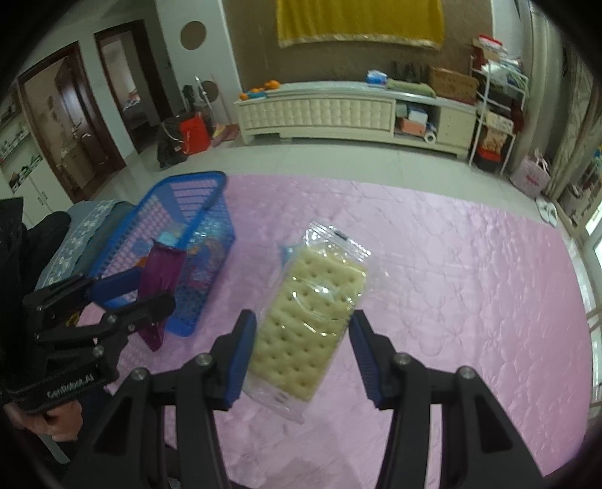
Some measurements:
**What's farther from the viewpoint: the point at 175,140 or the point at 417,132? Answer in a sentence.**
The point at 175,140, it's more distant.

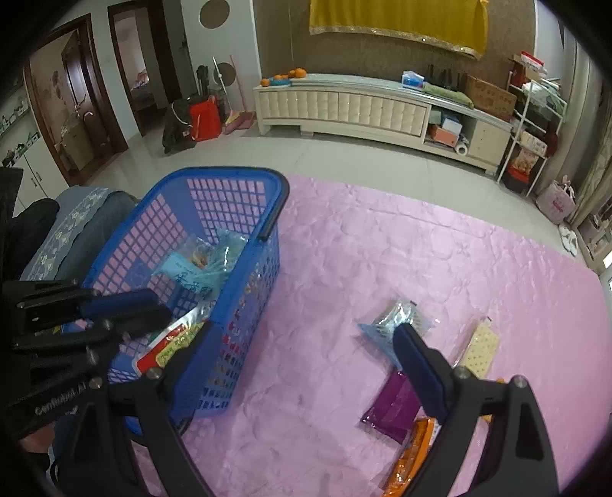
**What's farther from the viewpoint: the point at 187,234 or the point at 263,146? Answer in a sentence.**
The point at 263,146, it's more distant.

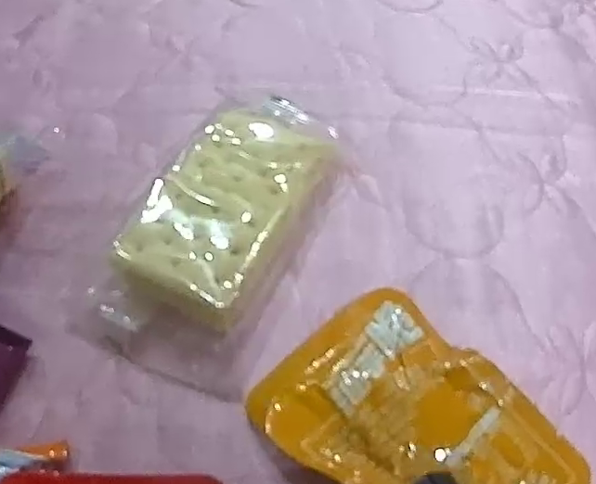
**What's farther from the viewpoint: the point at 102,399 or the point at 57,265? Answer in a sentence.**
The point at 57,265, it's more distant.

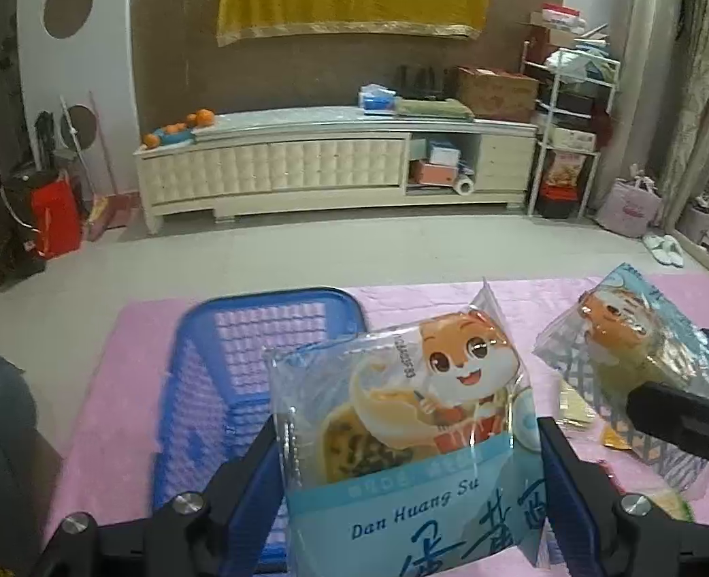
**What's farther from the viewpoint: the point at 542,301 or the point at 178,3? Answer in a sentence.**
The point at 178,3, it's more distant.

